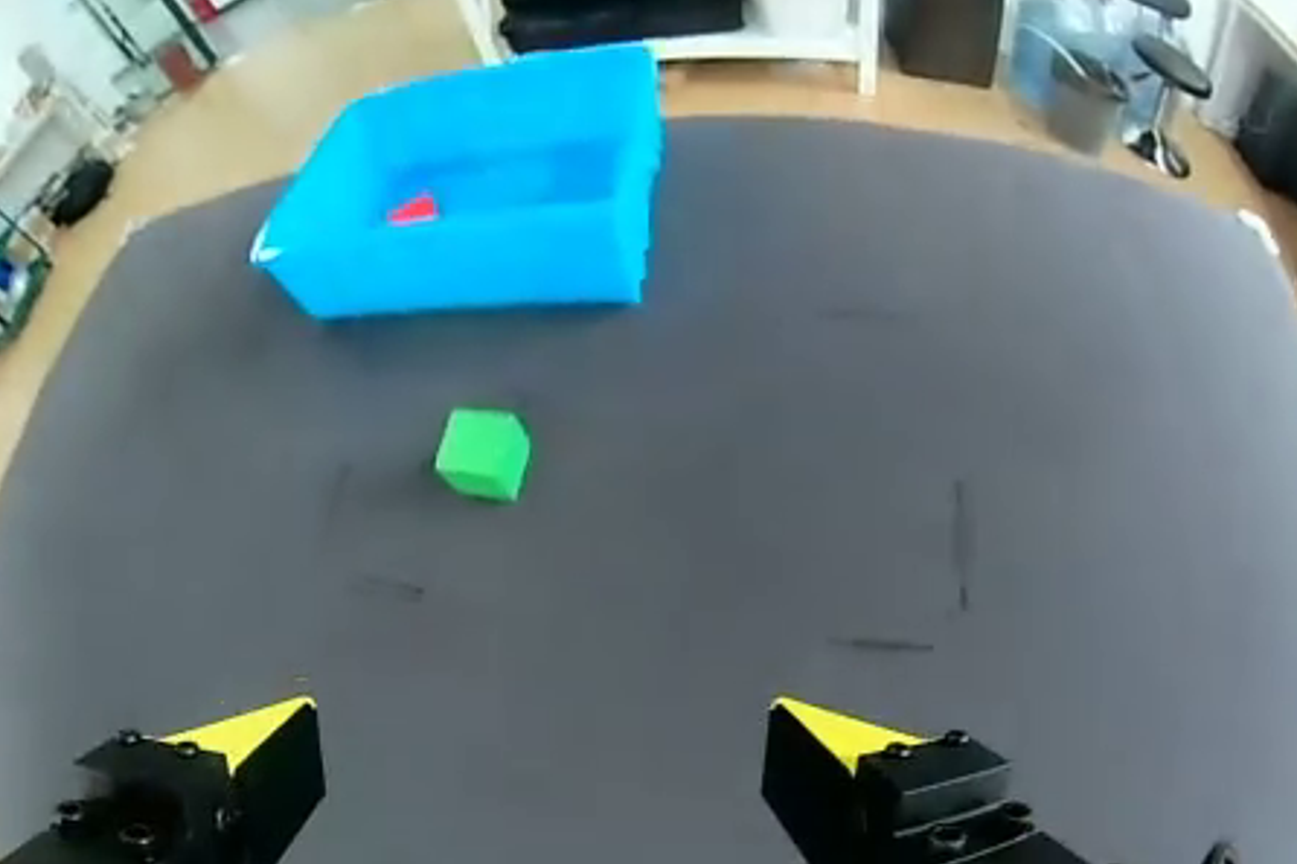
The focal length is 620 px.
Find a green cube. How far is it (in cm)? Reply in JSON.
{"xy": [484, 458], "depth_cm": 26.7}
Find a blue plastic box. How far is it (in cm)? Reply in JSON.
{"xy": [533, 152], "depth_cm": 38.4}
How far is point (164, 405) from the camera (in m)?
0.39
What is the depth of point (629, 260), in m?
0.29
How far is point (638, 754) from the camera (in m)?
0.23
